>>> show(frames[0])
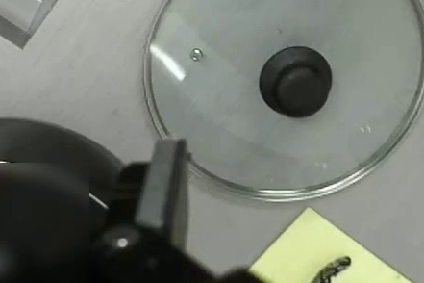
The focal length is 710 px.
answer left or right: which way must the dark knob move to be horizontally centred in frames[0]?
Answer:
Left.
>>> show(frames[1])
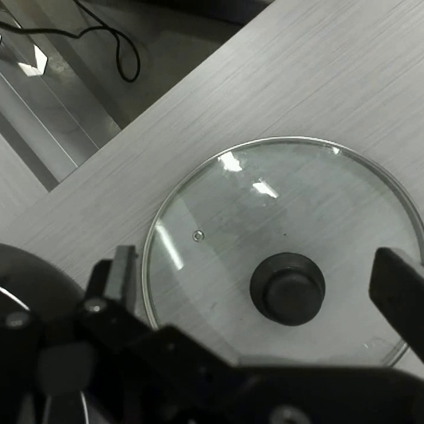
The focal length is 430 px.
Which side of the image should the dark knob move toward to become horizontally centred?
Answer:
Left.
